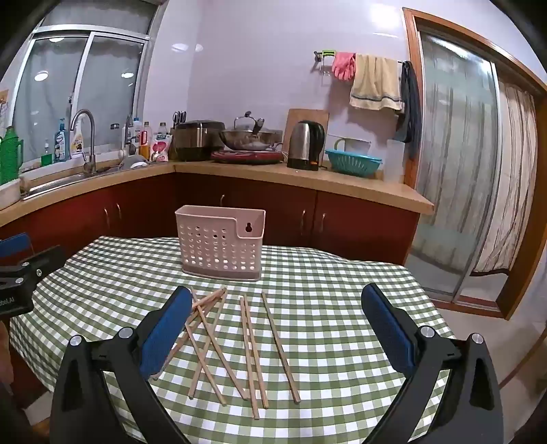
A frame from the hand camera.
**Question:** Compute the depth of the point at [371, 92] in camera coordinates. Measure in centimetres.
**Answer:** 87.0 centimetres

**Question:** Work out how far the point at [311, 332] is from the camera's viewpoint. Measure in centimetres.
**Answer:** 32.4 centimetres

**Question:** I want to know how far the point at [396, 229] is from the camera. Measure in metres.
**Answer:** 0.634 metres

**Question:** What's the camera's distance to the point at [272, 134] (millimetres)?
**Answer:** 992 millimetres

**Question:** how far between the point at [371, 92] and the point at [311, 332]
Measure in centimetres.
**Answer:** 116.9 centimetres

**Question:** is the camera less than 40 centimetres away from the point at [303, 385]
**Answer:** Yep

